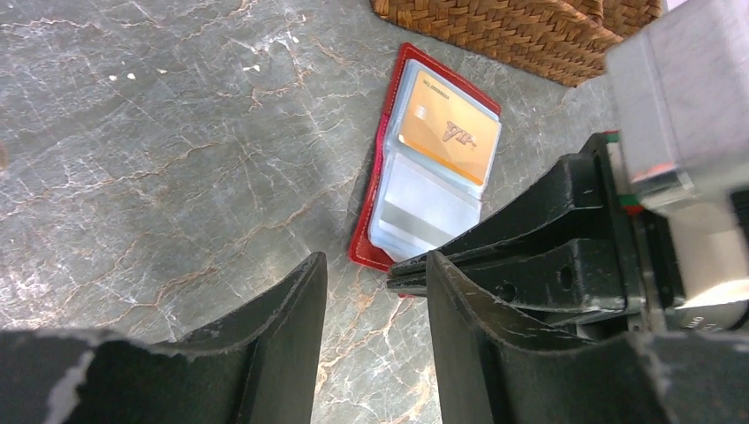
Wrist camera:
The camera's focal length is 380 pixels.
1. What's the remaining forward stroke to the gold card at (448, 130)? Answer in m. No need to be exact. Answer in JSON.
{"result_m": 0.14}
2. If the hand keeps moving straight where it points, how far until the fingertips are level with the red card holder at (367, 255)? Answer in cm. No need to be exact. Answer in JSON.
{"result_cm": 5}
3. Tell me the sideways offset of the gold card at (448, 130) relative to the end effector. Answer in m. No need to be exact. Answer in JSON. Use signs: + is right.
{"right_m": 0.05}
